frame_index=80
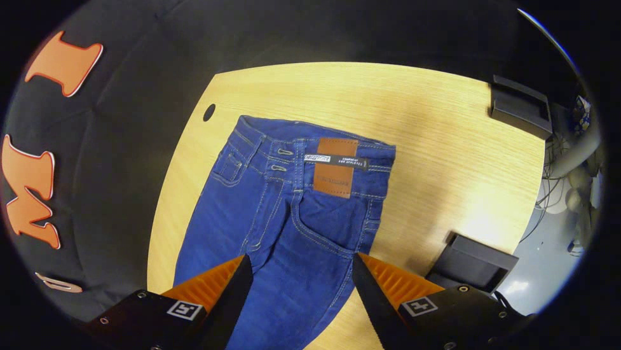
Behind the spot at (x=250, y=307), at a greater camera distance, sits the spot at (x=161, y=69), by 181 millimeters.
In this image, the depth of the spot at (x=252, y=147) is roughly 319 millimeters.
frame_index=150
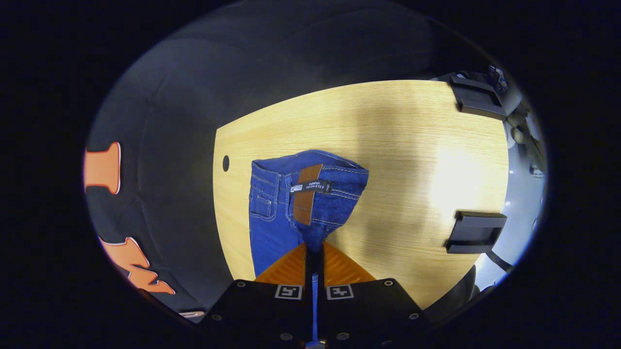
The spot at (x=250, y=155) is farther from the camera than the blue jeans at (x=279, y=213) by 91 millimeters.
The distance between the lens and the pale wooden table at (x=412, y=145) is 160 millimeters.
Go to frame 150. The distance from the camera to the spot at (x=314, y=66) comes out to 542 millimeters.
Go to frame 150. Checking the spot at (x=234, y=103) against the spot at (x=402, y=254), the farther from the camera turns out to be the spot at (x=234, y=103).
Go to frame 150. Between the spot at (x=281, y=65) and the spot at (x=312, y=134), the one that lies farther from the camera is the spot at (x=281, y=65).
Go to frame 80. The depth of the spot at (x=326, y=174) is 201 millimeters.
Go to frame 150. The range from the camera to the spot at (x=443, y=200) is 136 millimeters.
